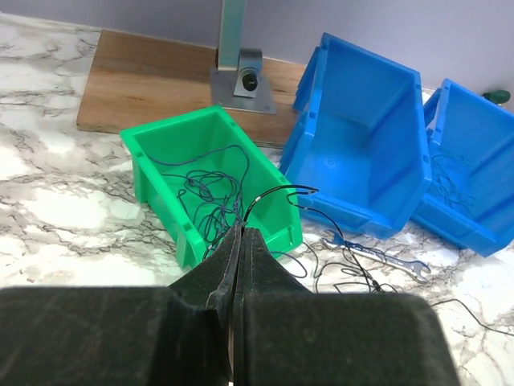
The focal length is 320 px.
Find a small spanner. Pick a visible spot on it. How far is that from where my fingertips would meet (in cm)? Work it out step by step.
Where the fingertips would meet: pixel (245, 236), depth: about 14.9 cm
Small spanner: pixel (416, 267), depth: about 40.5 cm
Forward = object depth - fingertip depth = 40.5 - 14.9 = 25.6 cm
Right of the fingertips: about 21.0 cm
Down from the fingertips: about 7.3 cm
Straight-line distance = sqrt(forward^2 + right^2 + down^2) = sqrt(25.6^2 + 21.0^2 + 7.3^2) = 33.9 cm
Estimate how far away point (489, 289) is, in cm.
41.9
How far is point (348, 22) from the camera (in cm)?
59.2
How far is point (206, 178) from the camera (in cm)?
39.2
